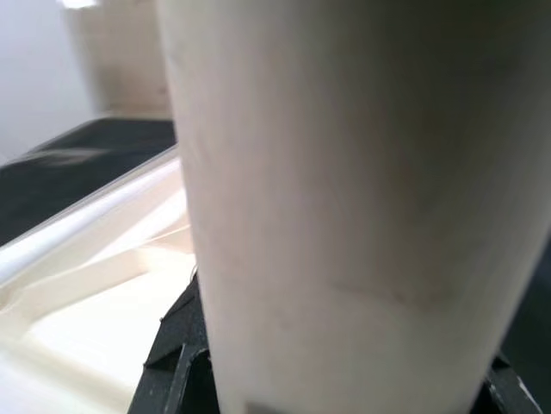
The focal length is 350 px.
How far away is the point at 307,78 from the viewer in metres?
0.040

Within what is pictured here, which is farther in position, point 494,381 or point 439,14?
point 494,381

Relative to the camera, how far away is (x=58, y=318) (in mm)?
260

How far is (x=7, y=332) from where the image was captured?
9.82 inches

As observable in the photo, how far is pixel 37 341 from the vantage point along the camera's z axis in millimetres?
245

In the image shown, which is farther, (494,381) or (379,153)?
(494,381)

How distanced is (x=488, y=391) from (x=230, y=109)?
0.067 meters

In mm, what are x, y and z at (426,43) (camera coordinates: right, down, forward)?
(16, -18, 38)

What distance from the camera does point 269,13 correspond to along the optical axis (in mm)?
39

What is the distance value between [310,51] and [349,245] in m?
0.025

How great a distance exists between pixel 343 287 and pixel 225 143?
2.7cm

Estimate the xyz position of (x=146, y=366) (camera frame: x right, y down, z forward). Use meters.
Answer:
(-0.024, 0.029, 0.063)

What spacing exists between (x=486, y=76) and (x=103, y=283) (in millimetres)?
313

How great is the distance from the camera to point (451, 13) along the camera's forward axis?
36mm

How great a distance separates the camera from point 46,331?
0.251m

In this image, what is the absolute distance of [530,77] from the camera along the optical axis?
0.133ft

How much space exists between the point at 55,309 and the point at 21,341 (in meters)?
0.029

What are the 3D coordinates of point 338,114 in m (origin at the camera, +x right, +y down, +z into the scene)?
(0.007, -0.011, 0.041)

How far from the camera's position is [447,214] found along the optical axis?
0.150 ft
